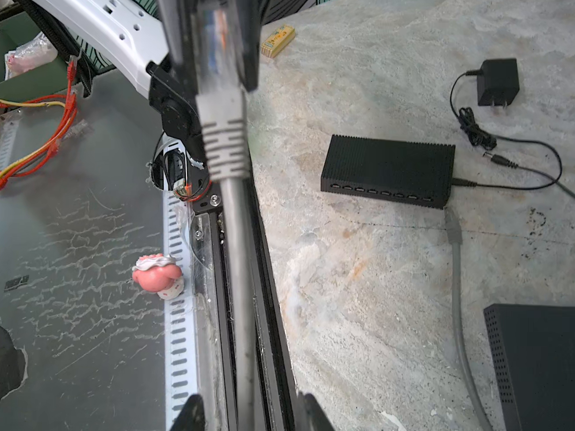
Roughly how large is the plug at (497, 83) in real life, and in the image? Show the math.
Physical size ≈ 5.5 cm
Endpoints: (496, 58), (499, 105)
Apparent size = √((499 - 496)² + (105 - 58)²) = 47 px
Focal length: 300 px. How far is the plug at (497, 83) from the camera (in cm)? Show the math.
Depth = focal length × physical size / apparent size = 300 × 5.5 / 47 = 35.1 cm
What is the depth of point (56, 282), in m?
0.435
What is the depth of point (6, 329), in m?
0.426
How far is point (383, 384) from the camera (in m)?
0.289
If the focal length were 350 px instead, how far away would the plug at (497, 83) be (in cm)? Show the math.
Depth = focal length × physical size / apparent size = 350 × 5.5 / 47 = 41.0 cm
